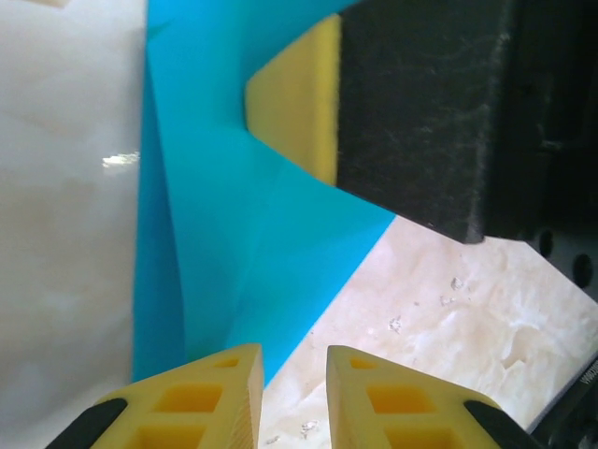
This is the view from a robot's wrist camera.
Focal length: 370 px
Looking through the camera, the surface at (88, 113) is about 8.6 cm away.
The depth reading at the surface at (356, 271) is 14.3 cm.
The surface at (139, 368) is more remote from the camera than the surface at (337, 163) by 2.3 cm.
